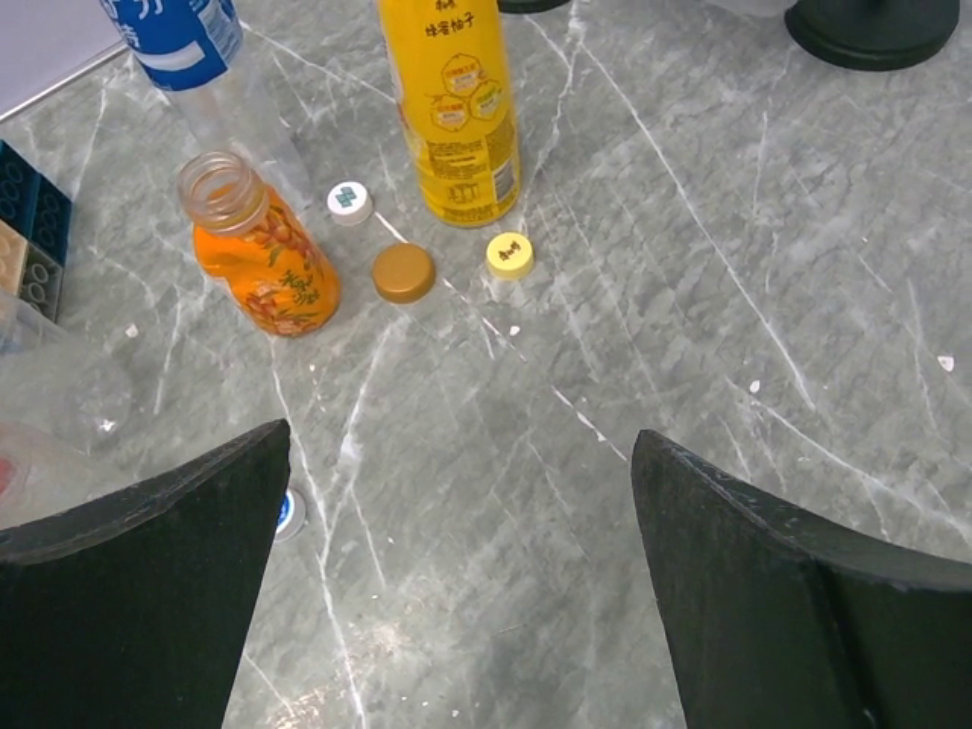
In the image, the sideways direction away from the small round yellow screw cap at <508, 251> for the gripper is left.
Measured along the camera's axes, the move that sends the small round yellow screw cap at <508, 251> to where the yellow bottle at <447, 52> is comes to 33 millimetres to the left, 79 millimetres up and 92 millimetres back.
